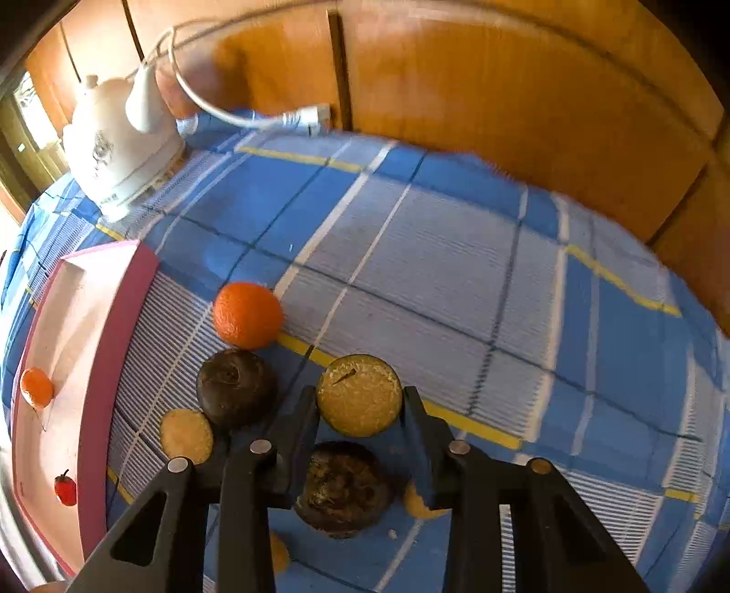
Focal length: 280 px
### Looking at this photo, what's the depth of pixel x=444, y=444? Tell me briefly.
Pixel x=444, y=444 appears at a camera distance of 8.1 cm.

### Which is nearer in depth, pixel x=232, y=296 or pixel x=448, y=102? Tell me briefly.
In the depth comparison of pixel x=232, y=296 and pixel x=448, y=102, the closer one is pixel x=232, y=296.

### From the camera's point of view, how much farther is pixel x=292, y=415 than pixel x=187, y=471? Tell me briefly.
In this image, pixel x=292, y=415 is behind pixel x=187, y=471 by roughly 3.5 cm.

